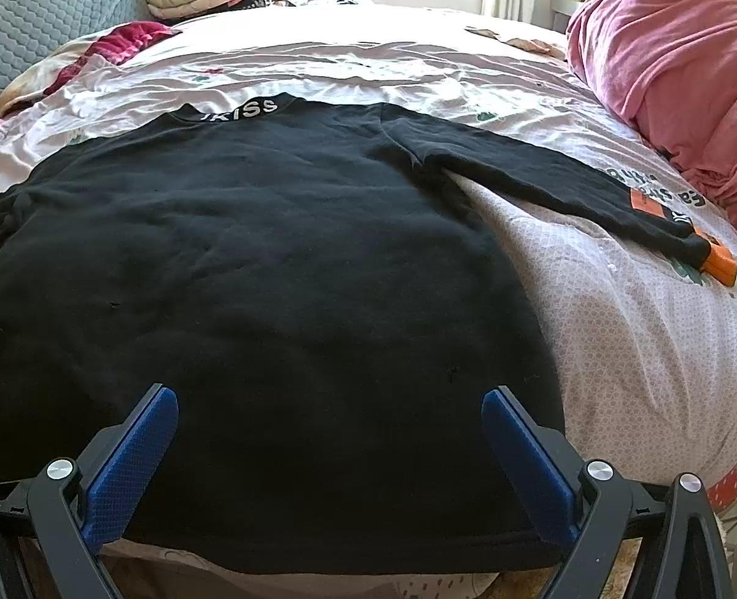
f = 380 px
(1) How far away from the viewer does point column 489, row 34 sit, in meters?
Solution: 0.927 meters
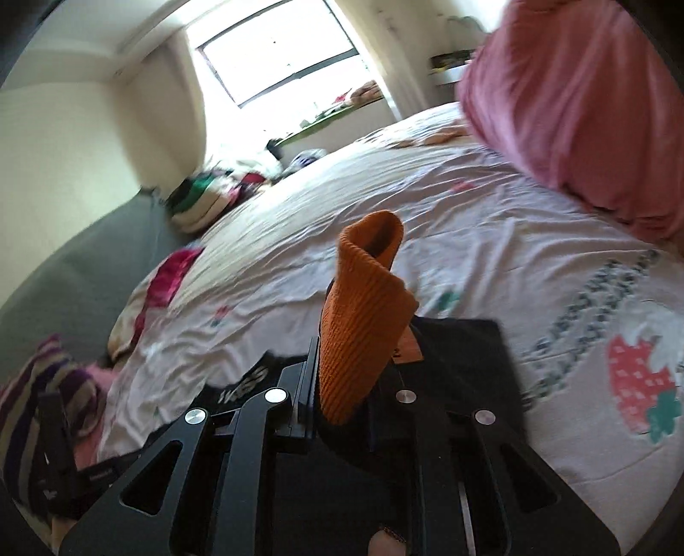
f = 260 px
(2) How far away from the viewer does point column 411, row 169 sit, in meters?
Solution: 0.669 meters
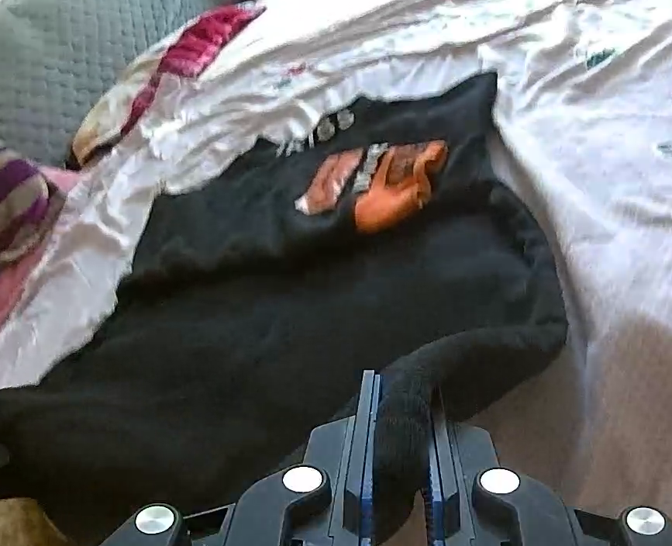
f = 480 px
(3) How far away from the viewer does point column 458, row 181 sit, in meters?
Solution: 0.307 meters
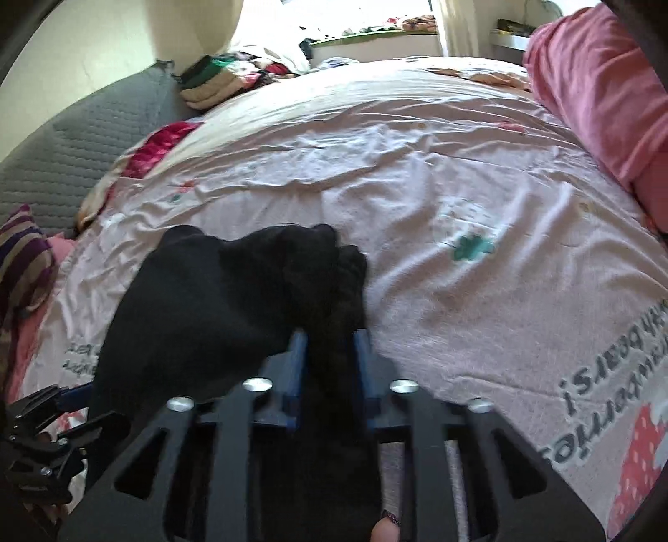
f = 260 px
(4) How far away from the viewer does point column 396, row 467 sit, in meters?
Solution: 0.097 meters
